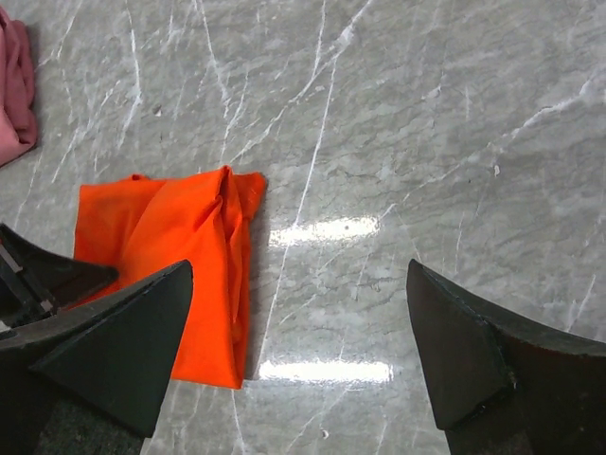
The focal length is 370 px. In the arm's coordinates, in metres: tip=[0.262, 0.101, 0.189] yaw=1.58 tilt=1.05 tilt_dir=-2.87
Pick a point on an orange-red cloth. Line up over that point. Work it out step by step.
Orange-red cloth: at (139, 225)
Spot straight below the gripper: (393, 270)
Error right in the picture: about -0.263 m
Error up in the picture: about 0.045 m
Picture right, in the arm's axes = (cos(yaw), sin(yaw)) = (cos(1.58), sin(1.58)) = (-0.009, 1.000)
Picture up, in the arm's axes = (-sin(yaw), cos(yaw)) = (-1.000, -0.009)
Move = error right * picture right + error up * picture up = -0.263 * (-0.009, 1.000) + 0.045 * (-1.000, -0.009) = (-0.043, -0.263) m
Target = tip + move = (0.262, 0.101) + (-0.043, -0.263) = (0.219, -0.162) m
Length of the move = sqrt((-0.043)^2 + (-0.263)^2) = 0.266 m
Lined up before the move (within 0.02 m)? 0.266 >= 0.02, so no
